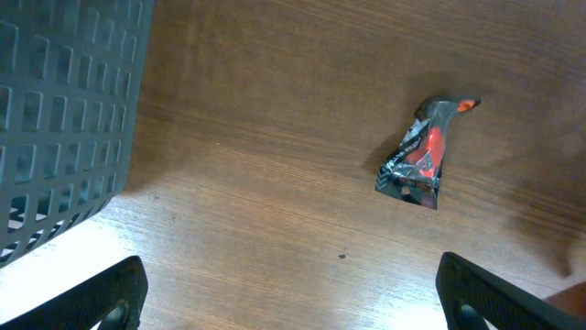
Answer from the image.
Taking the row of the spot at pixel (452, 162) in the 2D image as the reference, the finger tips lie below it.
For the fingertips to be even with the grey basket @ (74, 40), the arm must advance 0.17m.
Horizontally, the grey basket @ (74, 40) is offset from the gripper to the left.
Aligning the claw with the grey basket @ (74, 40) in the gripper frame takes 0.17m to the left and 0.06m up.
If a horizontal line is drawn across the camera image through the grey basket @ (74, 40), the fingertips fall below it.
